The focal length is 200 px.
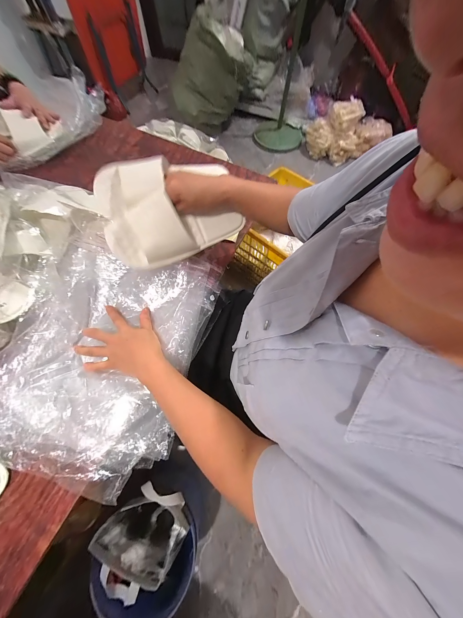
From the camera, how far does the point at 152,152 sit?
0.720m

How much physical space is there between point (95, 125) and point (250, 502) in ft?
3.298

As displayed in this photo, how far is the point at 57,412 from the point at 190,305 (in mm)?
295

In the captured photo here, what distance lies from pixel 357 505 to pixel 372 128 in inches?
97.27

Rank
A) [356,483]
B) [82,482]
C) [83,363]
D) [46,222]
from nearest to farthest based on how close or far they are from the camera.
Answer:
[356,483]
[82,482]
[83,363]
[46,222]

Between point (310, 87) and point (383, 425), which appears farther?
point (310, 87)

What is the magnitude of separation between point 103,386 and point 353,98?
2448 mm

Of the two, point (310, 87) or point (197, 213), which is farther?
point (310, 87)

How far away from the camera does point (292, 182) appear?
3.648 ft

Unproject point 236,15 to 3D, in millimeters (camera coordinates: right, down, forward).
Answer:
(36, -2050, 1421)

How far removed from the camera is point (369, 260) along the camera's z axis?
160mm

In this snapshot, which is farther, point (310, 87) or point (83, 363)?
point (310, 87)

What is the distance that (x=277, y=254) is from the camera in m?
0.889

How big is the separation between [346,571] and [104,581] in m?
0.785

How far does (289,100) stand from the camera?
1.679m

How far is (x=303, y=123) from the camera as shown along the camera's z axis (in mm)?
1911

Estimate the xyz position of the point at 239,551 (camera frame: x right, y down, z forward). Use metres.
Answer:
(0.031, 0.920, 0.772)

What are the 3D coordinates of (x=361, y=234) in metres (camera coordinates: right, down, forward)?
(0.098, -0.056, 0.153)

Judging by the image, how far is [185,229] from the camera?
0.391 m

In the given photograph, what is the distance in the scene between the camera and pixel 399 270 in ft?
0.275

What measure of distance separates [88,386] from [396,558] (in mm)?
437

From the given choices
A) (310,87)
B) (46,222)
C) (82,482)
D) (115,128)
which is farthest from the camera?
(310,87)

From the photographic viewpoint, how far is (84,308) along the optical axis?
1.360 feet
